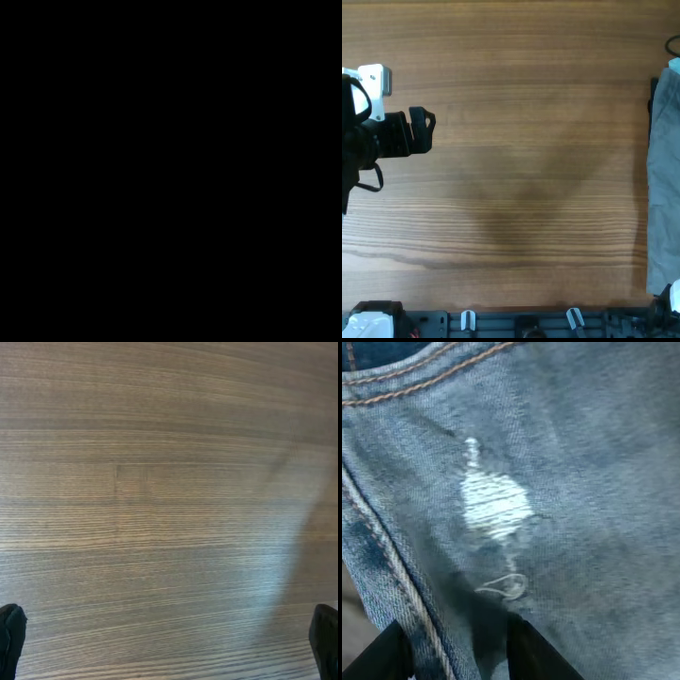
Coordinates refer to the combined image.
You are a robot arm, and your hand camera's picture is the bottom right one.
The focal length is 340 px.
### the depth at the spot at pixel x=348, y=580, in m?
Around 0.084 m.

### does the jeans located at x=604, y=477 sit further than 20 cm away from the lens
No.

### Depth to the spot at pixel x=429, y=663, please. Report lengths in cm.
Around 8.1 cm.

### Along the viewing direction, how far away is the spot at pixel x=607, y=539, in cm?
Around 9.2 cm.

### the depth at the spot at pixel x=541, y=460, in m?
Around 0.088 m.

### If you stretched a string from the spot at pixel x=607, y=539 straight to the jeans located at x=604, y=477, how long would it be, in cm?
Around 1.6 cm.

